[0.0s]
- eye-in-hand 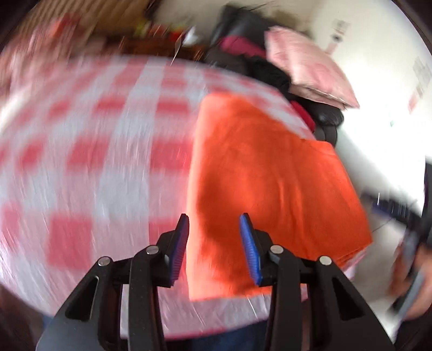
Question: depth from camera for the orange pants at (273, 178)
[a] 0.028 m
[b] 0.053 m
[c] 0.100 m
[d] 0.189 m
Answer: d

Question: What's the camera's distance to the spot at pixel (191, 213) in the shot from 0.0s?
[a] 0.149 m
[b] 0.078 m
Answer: a

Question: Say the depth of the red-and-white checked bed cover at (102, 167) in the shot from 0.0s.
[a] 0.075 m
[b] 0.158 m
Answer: b

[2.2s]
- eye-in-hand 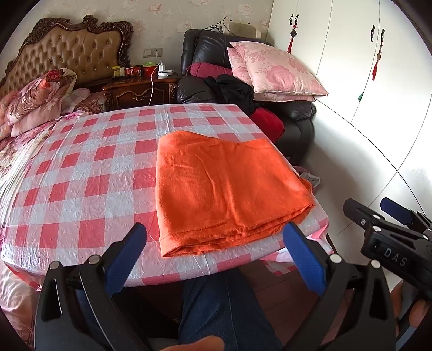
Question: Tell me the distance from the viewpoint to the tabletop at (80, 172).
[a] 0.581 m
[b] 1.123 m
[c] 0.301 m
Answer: c

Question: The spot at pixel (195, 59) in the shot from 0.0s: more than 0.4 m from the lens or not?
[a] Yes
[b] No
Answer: a

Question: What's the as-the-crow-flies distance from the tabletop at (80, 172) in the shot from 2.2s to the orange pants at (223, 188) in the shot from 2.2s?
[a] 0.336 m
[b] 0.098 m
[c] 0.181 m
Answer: a

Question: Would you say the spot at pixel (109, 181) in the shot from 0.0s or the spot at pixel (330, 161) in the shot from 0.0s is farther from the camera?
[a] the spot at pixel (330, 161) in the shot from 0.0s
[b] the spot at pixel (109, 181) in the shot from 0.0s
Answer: a

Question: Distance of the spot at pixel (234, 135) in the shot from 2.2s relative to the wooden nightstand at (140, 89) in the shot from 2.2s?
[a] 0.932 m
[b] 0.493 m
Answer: a

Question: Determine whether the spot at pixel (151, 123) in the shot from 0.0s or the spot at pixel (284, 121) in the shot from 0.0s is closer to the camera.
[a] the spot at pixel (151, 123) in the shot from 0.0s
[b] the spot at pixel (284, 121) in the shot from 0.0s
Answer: a

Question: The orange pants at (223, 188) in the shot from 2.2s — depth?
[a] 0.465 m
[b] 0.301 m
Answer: b

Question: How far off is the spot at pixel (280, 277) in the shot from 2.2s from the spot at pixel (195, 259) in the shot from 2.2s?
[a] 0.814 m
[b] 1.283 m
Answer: a

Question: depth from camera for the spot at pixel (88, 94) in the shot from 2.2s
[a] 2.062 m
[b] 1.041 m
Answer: b

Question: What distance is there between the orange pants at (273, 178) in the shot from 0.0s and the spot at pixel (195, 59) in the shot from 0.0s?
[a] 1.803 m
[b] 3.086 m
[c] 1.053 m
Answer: c

